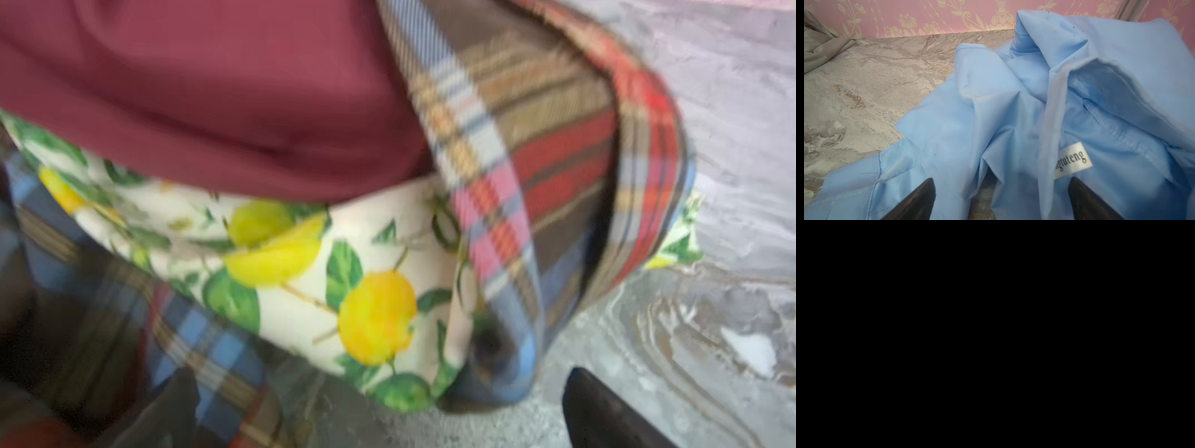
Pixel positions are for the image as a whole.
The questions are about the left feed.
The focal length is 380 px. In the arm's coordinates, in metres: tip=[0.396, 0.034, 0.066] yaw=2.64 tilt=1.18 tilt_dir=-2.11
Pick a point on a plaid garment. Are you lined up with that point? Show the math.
Plaid garment: at (545, 147)
Going straight down, the gripper lands at: (376, 394)
Offset right in the picture ≈ 0.034 m
Offset up in the picture ≈ 0.037 m
Picture right, in the arm's axes = (cos(yaw), sin(yaw)) = (cos(2.64), sin(2.64)) = (-0.877, 0.481)
Picture up, in the arm's axes = (-sin(yaw), cos(yaw)) = (-0.481, -0.877)
Move = offset right × picture right + offset up × picture up = 0.034 × (-0.877, 0.481) + 0.037 × (-0.481, -0.877) = (-0.048, -0.016) m
Target = tip + move = (0.396, 0.034) + (-0.048, -0.016) = (0.348, 0.018) m
Length of the move = √((-0.048)² + (-0.016)²) = 0.051 m
Lined up (within 0.02 m)? 0.051 ≥ 0.02, so no
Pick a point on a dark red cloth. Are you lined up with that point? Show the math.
Dark red cloth: at (138, 17)
Going straight down, the gripper lands at: (376, 394)
Offset right in the picture ≈ -0.068 m
Offset up in the picture ≈ 0.072 m
Picture right, in the arm's axes = (cos(yaw), sin(yaw)) = (cos(2.64), sin(2.64)) = (-0.877, 0.481)
Picture up, in the arm's axes = (-sin(yaw), cos(yaw)) = (-0.481, -0.877)
Move = offset right × picture right + offset up × picture up = -0.068 × (-0.877, 0.481) + 0.072 × (-0.481, -0.877) = (0.025, -0.096) m
Target = tip + move = (0.396, 0.034) + (0.025, -0.096) = (0.421, -0.062) m
Length of the move = √(0.025² + (-0.096)²) = 0.099 m
Lined up (within 0.02 m)? 0.099 ≥ 0.02, so no
